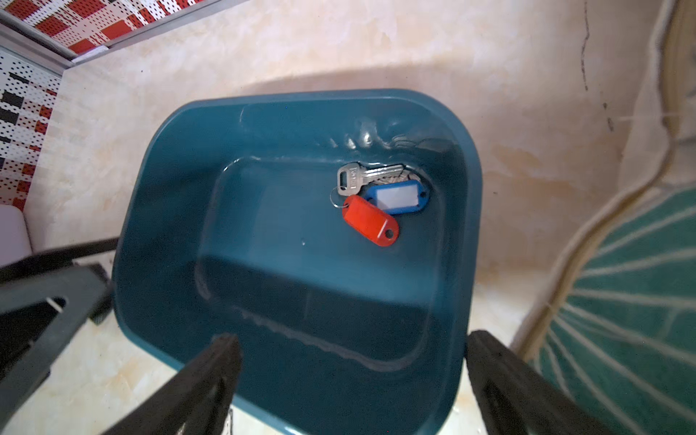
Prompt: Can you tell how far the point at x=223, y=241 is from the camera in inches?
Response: 9.2 in.

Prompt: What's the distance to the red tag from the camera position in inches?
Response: 6.8 in.

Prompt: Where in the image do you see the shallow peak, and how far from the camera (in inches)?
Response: I don't see any shallow peak in this image.

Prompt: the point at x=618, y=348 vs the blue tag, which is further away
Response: The blue tag.

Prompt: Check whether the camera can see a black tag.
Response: Nope.

